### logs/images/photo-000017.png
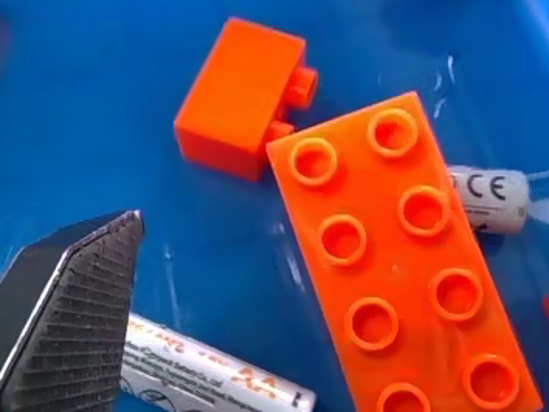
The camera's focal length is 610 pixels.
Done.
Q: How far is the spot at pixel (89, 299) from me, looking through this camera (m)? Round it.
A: 0.08 m
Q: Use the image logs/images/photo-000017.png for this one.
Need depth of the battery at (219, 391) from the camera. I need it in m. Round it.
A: 0.10 m
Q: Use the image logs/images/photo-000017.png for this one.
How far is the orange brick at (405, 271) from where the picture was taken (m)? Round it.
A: 0.11 m
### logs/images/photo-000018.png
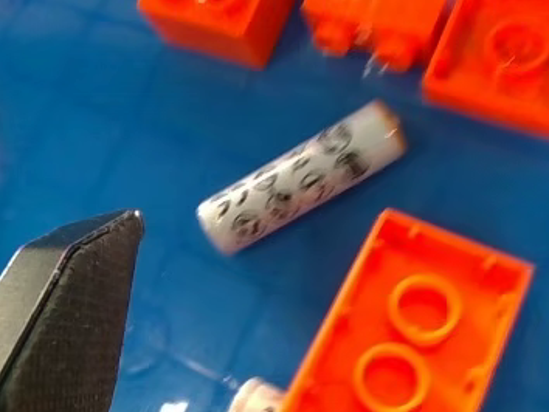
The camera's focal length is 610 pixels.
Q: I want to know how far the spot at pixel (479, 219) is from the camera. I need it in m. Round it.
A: 0.13 m
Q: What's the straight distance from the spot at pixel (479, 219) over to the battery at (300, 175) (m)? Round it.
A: 0.04 m
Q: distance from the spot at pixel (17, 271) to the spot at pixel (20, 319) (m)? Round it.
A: 0.01 m
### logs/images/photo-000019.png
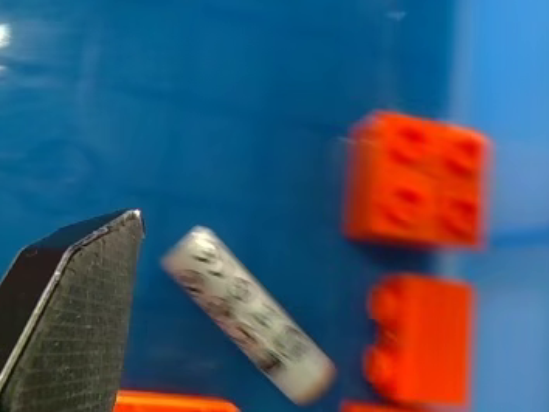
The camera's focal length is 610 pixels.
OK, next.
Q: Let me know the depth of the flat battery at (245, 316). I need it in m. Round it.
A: 0.14 m
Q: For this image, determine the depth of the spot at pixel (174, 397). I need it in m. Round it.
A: 0.13 m
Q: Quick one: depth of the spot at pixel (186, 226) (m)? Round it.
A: 0.15 m
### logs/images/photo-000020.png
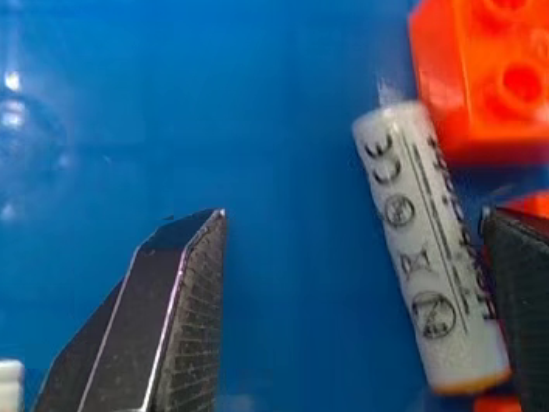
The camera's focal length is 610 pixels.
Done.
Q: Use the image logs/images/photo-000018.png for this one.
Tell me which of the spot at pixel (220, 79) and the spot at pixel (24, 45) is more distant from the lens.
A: the spot at pixel (24, 45)
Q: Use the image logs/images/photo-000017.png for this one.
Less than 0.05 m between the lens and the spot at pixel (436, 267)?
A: no
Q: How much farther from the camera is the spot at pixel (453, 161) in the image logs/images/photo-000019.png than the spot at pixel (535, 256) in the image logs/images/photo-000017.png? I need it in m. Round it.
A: 0.03 m
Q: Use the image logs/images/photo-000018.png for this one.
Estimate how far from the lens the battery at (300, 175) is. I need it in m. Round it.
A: 0.14 m
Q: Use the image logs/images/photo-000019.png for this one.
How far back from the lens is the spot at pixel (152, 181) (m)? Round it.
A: 0.15 m
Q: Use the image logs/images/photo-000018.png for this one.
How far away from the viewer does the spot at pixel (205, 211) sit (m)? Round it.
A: 0.14 m
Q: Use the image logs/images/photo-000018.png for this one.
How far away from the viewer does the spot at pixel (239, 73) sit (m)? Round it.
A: 0.15 m
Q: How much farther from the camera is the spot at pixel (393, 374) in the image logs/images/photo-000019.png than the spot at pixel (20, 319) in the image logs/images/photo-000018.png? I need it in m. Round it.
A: 0.08 m
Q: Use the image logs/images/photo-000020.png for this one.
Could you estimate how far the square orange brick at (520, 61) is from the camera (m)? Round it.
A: 0.10 m
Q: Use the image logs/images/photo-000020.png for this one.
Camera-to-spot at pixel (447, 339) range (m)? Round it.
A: 0.10 m
